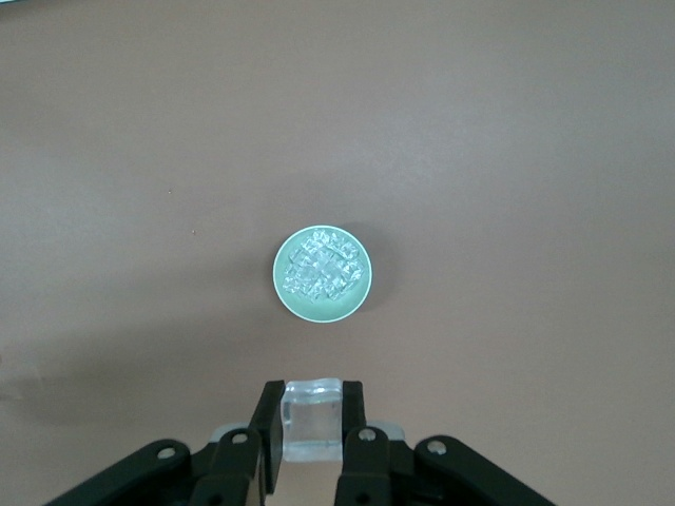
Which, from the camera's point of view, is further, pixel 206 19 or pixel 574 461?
pixel 574 461

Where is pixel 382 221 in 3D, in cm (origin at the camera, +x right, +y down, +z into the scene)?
(6.2, -4.8, 59.5)

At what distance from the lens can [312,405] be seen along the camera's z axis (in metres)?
0.150

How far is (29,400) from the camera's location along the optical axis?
644 mm

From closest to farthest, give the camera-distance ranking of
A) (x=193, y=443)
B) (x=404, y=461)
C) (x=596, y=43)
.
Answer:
(x=404, y=461) → (x=596, y=43) → (x=193, y=443)

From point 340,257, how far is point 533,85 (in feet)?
1.187

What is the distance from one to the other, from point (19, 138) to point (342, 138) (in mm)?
473

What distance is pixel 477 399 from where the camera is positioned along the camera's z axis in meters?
0.627

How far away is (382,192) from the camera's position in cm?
59.0

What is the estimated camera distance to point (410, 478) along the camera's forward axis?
10.6 cm

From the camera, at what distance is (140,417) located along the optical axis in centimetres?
64.4

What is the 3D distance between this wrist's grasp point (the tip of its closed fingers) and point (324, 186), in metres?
0.456

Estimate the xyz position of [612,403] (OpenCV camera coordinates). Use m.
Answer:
(0.420, 0.229, 0.624)

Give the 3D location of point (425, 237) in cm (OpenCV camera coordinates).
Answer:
(12.5, -2.5, 59.7)

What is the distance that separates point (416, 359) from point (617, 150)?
41.9 cm

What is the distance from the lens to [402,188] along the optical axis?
0.589m

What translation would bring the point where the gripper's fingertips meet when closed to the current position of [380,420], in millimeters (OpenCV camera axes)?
(74, 198, 471)

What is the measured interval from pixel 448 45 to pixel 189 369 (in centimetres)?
61.0

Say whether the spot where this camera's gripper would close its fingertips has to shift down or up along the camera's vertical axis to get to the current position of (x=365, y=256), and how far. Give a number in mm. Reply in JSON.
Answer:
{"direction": "up", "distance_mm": 57}

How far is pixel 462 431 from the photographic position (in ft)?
2.083

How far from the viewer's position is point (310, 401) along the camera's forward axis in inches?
5.94

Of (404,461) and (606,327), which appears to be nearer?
(404,461)

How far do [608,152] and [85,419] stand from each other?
89.0cm

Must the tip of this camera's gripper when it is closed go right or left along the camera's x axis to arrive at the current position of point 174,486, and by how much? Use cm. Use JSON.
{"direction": "left", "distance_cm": 3.2}

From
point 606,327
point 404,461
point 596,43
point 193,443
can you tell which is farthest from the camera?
point 193,443

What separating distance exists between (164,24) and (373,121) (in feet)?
1.065

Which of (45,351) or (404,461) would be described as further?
(45,351)
